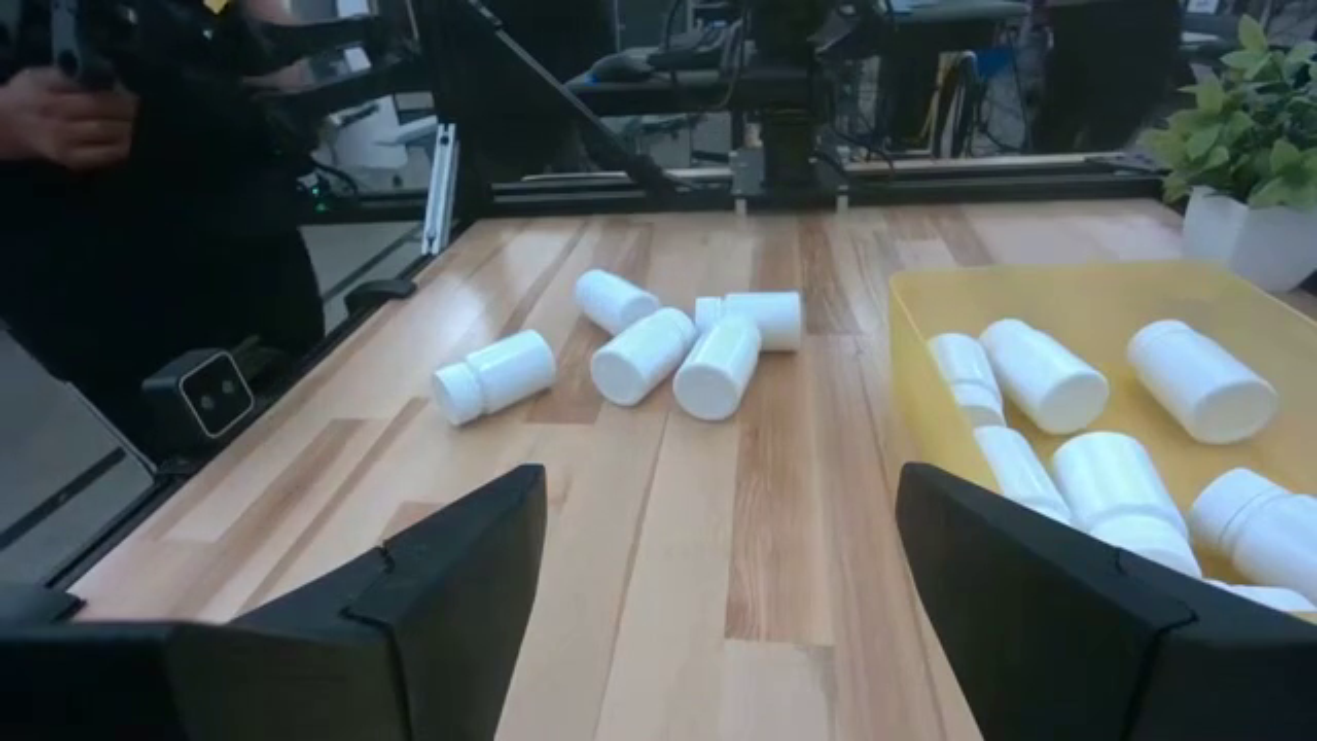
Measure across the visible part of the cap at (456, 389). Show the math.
Physical span ≈ 3.4 cm
Edges: (448, 367), (469, 421)
Span in pixels = √((469 - 448)² + (421 - 367)²) = 58 px
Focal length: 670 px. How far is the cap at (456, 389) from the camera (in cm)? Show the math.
Depth = focal length × physical span / span in pixels = 670 × 3.4 / 58 = 39.3 cm
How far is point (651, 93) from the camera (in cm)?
117.4
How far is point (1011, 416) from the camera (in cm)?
37.5
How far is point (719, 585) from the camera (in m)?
0.293
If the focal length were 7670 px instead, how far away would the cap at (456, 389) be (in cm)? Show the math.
Depth = focal length × physical span / span in pixels = 7670 × 3.4 / 58 = 449.6 cm
